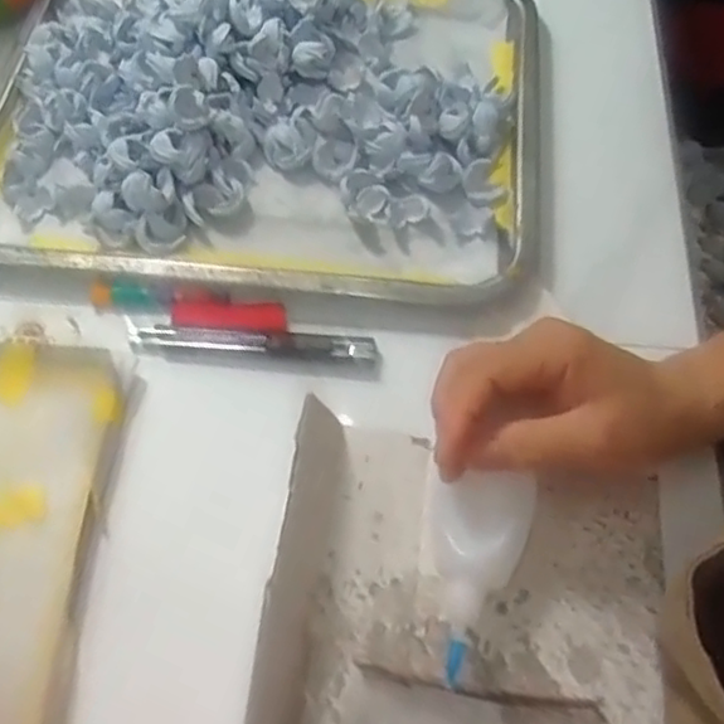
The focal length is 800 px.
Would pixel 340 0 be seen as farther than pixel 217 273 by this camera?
Yes

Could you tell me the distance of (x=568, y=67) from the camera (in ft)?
1.673

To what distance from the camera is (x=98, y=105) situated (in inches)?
19.43

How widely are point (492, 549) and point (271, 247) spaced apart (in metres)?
0.207

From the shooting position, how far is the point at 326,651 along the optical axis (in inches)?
14.89

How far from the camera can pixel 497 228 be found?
45.4 cm

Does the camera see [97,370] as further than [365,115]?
No

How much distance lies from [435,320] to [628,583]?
157 millimetres

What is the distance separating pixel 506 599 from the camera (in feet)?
1.266

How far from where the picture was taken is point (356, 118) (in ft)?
1.566

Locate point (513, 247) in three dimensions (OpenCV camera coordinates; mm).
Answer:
(84, -65, 444)

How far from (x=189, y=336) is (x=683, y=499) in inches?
10.87

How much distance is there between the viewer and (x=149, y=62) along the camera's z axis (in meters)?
0.464

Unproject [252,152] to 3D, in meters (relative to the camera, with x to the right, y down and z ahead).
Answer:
(-0.068, -0.130, 0.478)

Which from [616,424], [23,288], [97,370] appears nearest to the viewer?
[616,424]

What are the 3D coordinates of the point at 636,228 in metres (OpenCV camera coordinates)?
(0.157, -0.077, 0.455)

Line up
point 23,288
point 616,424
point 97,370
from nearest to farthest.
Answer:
point 616,424, point 97,370, point 23,288

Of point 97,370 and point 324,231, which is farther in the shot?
point 324,231

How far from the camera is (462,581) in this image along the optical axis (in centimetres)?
36.9

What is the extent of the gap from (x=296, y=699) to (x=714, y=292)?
25.55 inches

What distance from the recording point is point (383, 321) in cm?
44.5

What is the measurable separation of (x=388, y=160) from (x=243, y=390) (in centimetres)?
16.3

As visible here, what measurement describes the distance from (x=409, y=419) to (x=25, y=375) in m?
0.205
